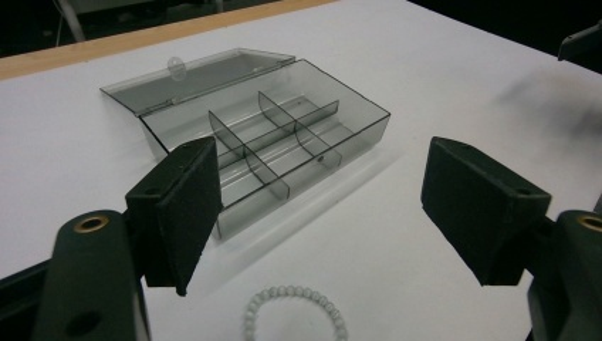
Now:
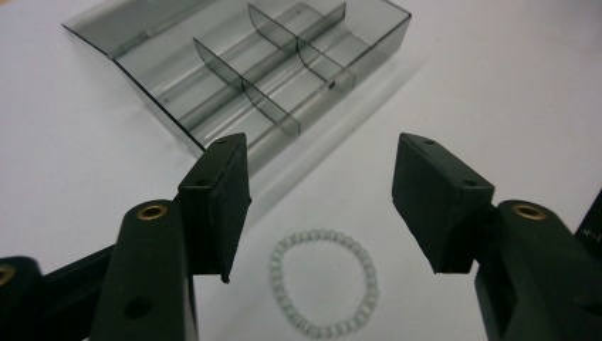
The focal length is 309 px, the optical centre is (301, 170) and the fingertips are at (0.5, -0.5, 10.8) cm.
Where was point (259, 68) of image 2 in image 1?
[260, 141]
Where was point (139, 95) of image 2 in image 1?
[153, 150]
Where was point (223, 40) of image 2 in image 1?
[233, 116]
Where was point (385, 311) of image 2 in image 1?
out of view
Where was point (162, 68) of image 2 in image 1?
[177, 131]
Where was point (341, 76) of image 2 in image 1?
[328, 153]
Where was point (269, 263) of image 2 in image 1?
[244, 313]
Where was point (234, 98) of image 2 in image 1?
[235, 163]
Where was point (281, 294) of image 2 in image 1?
out of view
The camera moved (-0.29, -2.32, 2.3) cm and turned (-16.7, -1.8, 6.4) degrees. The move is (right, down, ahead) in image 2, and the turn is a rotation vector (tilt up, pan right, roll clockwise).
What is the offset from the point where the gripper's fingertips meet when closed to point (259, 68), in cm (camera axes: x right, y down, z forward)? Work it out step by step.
Match in image 1: (260, 141)
Lens distortion: small
Corrected for the turn = (260, 141) rotated by (16.7, 1.8, -6.4) degrees = (259, 50)
Disparity in y = 50 − 68 = -18 px
Pixels from centre = 50 − 170 = -120 px
Depth = (focal length × move down − pixels from centre × move ahead) / disparity = (309 × (-2.32) − (-120) × 2.3) / (-18) = (-716.88 − (-276)) / (-18) = -440.88 / (-18) = 24.5 cm
Right of the camera = (x − centre x) × depth / focal length = (259 − 301) × 24.5 / 309 = -3.3 cm
Down from the camera = (y − centre y) × depth / focal length = (68 − 170) × 24.5 / 309 = -8.1 cm
Offset = (right, down, depth) − fingertips = (-3.3, -8.1, 24.5) − (0.5, -0.5, 10.8) = (-3.8, -7.6, 13.7) cm
If I closed now, would that point be between the fingertips? no
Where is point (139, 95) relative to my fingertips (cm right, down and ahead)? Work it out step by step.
Match in image 1: (153, 150)
Lens distortion: small
Corrected for the turn = (153, 150) rotated by (16.7, 1.8, -6.4) degrees = (150, 74)
Disparity in y = 74 − 95 = -21 px
Pixels from centre = 74 − 170 = -96 px
Depth = (focal length × move down − pixels from centre × move ahead) / disparity = (309 × (-2.32) − (-96) × 2.3) / (-21) = (-716.88 − (-220.8)) / (-21) = -496.08 / (-21) = 23.6 cm
Right of the camera = (x − centre x) × depth / focal length = (139 − 301) × 23.6 / 309 = -12.4 cm
Down from the camera = (y − centre y) × depth / focal length = (95 − 170) × 23.6 / 309 = -5.7 cm
Offset = (right, down, depth) − fingertips = (-12.4, -5.7, 23.6) − (0.5, -0.5, 10.8) = (-12.9, -5.2, 12.8) cm
If I closed now, would that point be between the fingertips? no
